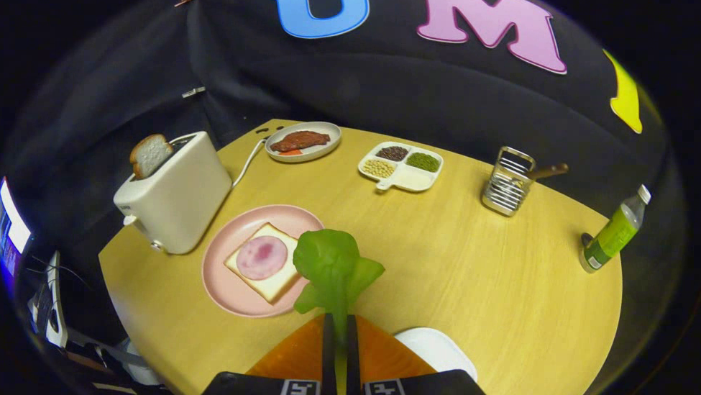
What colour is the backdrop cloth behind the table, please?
Black or very dark.
Distance of the white toaster at (x=175, y=196) from the lens? Measure in cm.
30.2
Can you tell how far the pink plate at (x=236, y=296) is from the camera? Measure in cm.
26.4
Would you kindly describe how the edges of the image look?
Dark and rounded, with fisheye distortion.
Which is farther from the spot the photo was taken from, the spot at pixel (x=354, y=135) or the white tray at (x=441, y=350)?
spot at pixel (x=354, y=135)
Distance of the spot at pixel (x=407, y=159) from the lens? Measure in cm.
48.5
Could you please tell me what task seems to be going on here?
The gripper seems to be adding a lettuce-like leaf to a sandwich being assembled.
